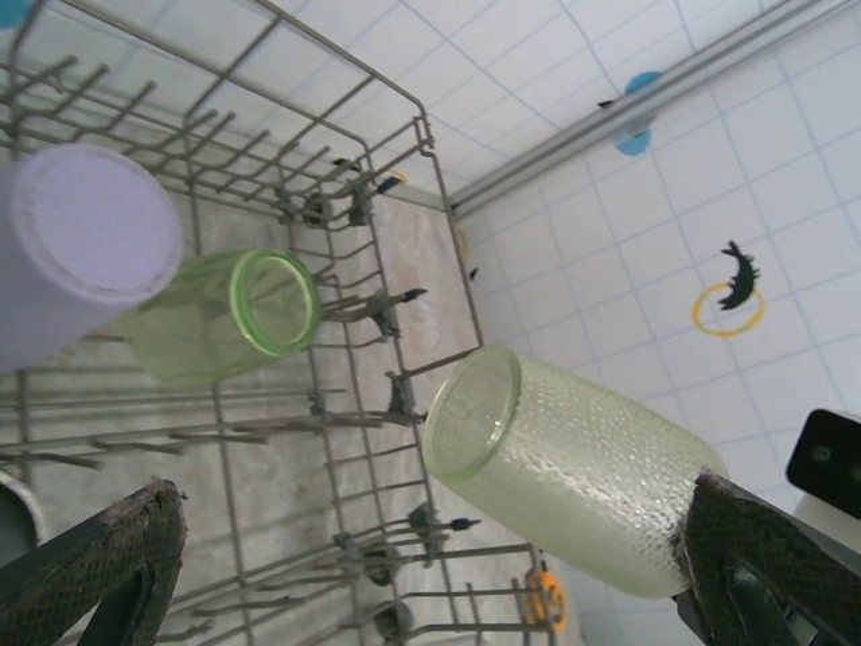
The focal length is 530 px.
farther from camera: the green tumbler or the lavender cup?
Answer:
The green tumbler.
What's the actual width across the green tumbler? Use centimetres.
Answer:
7.1 centimetres.
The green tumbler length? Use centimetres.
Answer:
11.8 centimetres.
